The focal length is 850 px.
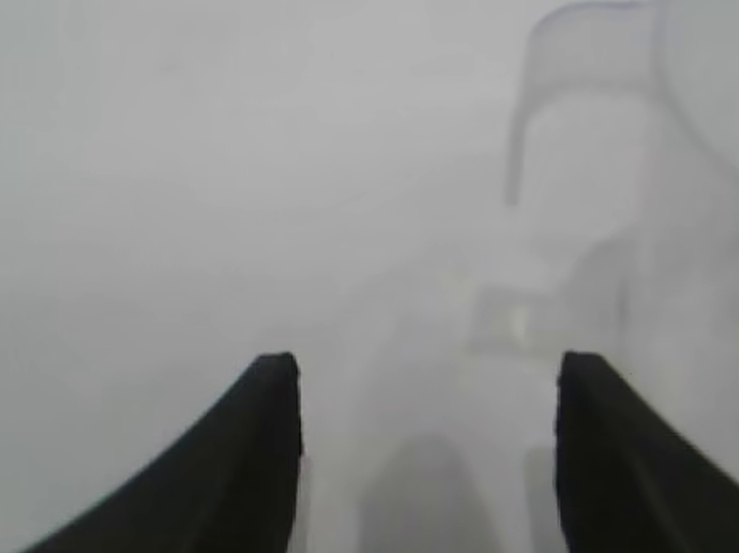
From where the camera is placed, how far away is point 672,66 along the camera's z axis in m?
0.222

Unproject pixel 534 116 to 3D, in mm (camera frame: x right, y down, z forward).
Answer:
(42, -41, 215)

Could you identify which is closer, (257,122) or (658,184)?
(658,184)

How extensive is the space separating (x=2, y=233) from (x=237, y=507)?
0.466ft

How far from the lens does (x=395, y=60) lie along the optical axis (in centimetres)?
23.5

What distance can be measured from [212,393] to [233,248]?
0.123 ft

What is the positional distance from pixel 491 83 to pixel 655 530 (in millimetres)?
166

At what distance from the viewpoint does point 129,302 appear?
19.1cm

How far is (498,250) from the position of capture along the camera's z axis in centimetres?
18.9

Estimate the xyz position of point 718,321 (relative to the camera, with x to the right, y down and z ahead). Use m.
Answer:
(0.071, 0.009, 0.171)

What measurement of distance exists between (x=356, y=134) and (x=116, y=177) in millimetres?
60

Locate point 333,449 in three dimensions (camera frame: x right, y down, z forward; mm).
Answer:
(-7, 32, 164)

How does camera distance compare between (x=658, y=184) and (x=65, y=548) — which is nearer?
(x=65, y=548)

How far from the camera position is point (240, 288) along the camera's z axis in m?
0.190

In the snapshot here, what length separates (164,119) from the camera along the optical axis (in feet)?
0.749

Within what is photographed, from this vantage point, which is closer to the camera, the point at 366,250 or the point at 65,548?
the point at 65,548

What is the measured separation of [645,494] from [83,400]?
4.94 inches

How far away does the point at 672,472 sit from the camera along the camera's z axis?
87mm

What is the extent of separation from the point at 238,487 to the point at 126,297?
10.9 cm

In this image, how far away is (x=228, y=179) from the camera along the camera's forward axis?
0.695ft

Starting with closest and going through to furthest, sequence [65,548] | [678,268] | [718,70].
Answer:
[65,548]
[678,268]
[718,70]

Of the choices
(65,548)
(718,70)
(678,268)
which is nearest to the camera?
(65,548)

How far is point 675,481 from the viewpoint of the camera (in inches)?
3.37
